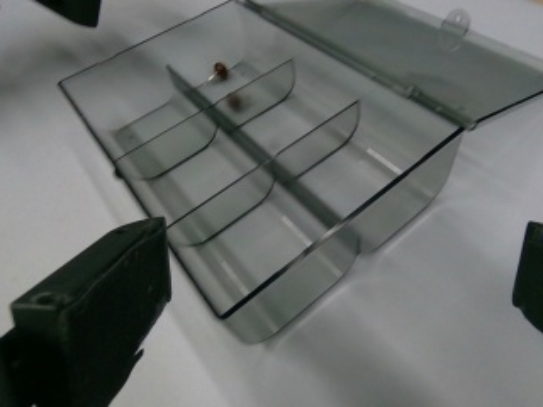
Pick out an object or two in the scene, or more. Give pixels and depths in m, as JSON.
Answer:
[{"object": "bead", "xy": [221, 70], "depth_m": 0.264}, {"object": "box", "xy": [284, 185], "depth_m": 0.200}]

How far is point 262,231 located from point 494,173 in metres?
0.125

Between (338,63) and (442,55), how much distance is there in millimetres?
102

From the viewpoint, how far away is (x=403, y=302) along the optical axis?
0.154 meters

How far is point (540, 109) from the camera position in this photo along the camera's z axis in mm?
202

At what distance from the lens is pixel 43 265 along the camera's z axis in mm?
204

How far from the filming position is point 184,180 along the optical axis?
21.9 centimetres

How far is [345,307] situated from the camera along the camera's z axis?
6.20 inches

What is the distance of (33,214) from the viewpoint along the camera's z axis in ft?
0.749

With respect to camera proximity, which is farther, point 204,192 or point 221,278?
point 204,192

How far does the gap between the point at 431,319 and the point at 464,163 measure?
0.295 ft

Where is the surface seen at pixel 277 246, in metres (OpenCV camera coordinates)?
(0.003, 0.021, 0.181)

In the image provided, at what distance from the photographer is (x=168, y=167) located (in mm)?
229

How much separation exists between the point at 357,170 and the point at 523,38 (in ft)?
0.553

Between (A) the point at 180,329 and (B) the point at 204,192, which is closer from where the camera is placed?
(A) the point at 180,329

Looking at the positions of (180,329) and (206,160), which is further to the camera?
(206,160)

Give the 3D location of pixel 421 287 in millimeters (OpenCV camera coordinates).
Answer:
(66, 37, 156)

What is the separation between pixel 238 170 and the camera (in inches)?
8.49
